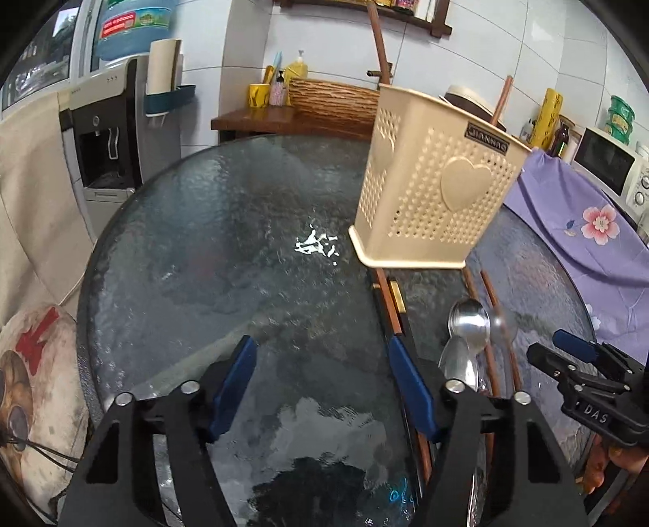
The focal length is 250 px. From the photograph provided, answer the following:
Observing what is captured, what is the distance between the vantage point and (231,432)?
113mm

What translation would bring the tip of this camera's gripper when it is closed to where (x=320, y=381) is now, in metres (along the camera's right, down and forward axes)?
(-0.002, 0.034, 0.016)

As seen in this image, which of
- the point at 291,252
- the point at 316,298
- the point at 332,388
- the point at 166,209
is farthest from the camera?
the point at 166,209

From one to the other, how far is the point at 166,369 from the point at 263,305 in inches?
3.38

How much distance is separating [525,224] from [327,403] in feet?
1.985

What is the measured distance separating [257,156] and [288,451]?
432mm

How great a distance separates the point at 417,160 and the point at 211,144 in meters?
0.849

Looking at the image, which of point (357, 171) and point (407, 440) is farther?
point (357, 171)

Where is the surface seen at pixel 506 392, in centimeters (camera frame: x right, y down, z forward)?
(15.5, 10.1, 15.0)

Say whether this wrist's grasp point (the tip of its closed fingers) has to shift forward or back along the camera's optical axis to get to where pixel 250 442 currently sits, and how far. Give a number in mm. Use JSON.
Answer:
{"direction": "back", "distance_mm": 19}

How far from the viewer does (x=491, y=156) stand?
0.154 meters

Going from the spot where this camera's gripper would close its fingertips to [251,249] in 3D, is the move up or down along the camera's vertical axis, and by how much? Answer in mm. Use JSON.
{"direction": "up", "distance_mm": 56}

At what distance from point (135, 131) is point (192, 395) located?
780mm

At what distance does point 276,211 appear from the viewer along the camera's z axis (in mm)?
274

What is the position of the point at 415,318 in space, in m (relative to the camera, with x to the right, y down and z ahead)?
(0.076, 0.038, 0.196)

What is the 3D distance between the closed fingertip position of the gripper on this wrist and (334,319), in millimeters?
53

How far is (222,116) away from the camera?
663 millimetres

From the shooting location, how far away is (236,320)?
0.168 metres

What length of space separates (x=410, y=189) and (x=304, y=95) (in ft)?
2.238

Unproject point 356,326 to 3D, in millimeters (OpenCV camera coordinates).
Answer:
(24, 40, 181)

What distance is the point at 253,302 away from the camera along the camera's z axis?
7.17 inches

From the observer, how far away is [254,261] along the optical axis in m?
0.212

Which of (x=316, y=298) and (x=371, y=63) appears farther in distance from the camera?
(x=371, y=63)

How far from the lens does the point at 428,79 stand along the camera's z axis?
2.641ft

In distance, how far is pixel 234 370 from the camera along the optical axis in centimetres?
8.6

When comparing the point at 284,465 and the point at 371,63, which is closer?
the point at 284,465

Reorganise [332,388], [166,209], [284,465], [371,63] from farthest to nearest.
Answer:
1. [371,63]
2. [166,209]
3. [332,388]
4. [284,465]
